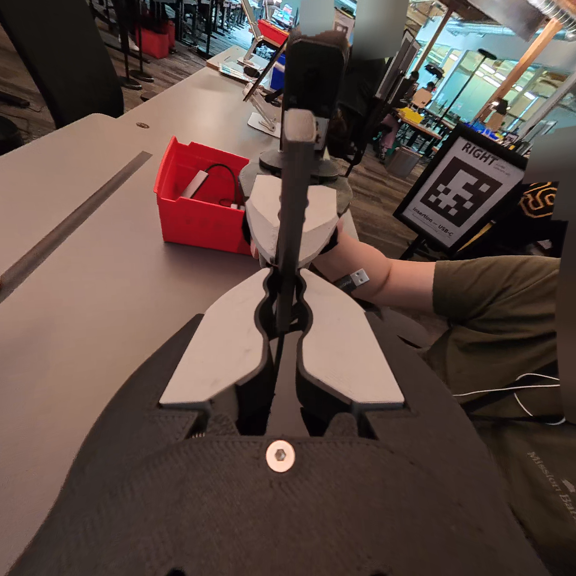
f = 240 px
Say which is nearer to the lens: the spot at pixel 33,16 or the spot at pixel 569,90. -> The spot at pixel 33,16
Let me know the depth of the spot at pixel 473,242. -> About 163 centimetres
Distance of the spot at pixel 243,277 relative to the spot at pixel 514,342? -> About 44 centimetres
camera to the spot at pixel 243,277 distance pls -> About 45 centimetres
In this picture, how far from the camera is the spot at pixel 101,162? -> About 51 centimetres
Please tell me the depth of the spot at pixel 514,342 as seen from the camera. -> About 36 centimetres
